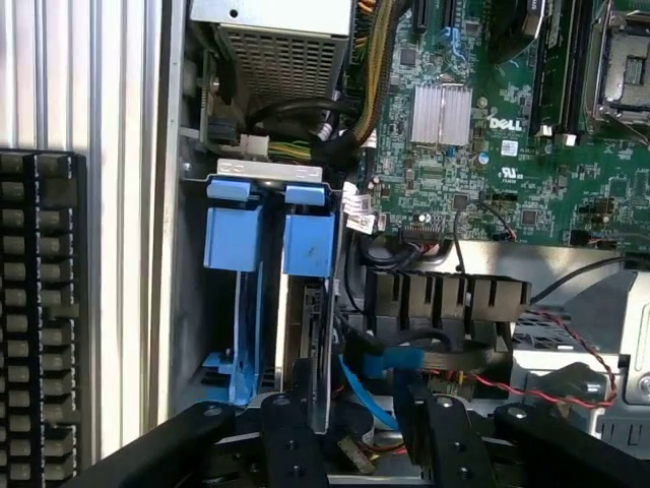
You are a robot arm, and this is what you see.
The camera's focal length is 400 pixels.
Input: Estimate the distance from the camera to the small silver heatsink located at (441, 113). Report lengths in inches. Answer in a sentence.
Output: The small silver heatsink located at (441, 113) sits about 11.8 inches away.
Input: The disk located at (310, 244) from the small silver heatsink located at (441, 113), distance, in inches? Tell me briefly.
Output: About 7.3 inches apart.
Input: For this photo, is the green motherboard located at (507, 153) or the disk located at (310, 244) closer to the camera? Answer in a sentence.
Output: The disk is the nearer one.
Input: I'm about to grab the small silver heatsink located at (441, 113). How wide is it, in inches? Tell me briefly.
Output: Close to 1.7 inches.
